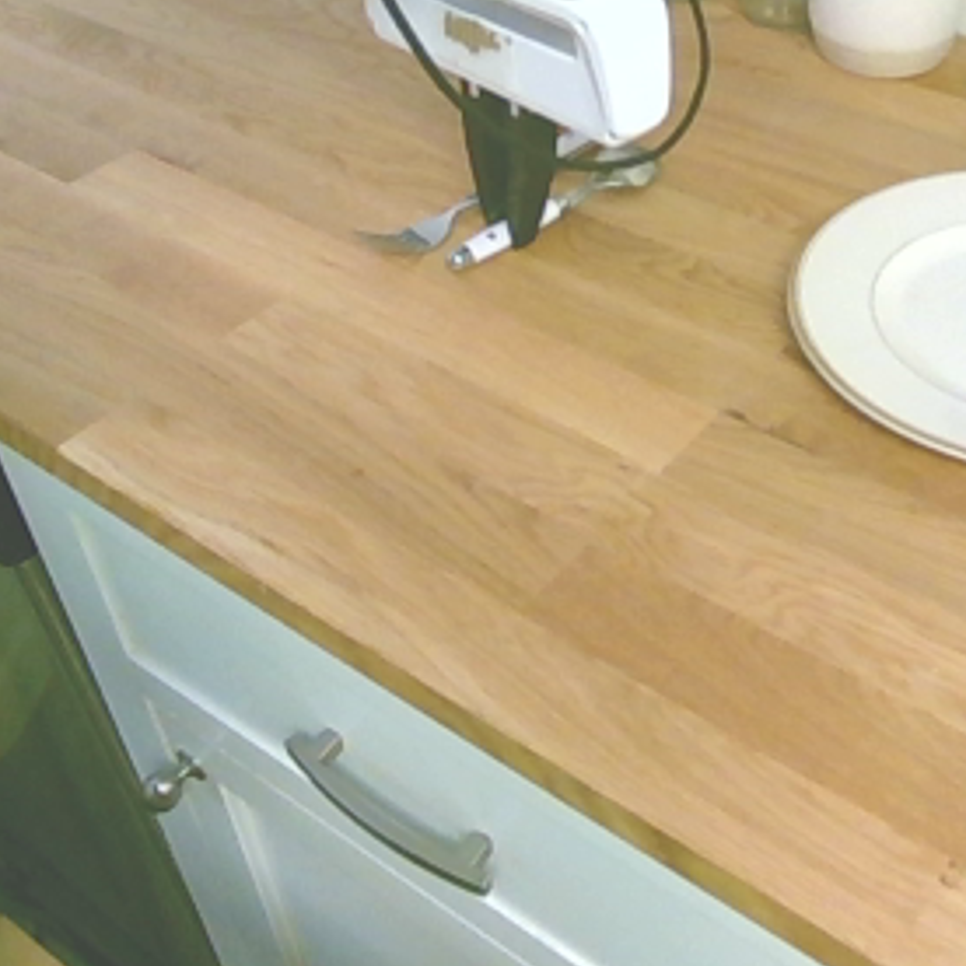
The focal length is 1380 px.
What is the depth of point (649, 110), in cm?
65.9
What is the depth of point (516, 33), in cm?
67.4
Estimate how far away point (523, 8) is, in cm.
66.6
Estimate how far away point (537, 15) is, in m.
0.661
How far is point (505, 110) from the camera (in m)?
0.718
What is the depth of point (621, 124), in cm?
65.0
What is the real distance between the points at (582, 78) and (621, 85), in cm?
2.5
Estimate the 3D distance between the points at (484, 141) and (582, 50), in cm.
11.9
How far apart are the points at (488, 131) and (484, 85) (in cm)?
2.6
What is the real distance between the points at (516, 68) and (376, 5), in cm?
11.3
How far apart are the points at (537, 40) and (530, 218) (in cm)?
12.2
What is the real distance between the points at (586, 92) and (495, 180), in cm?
11.6
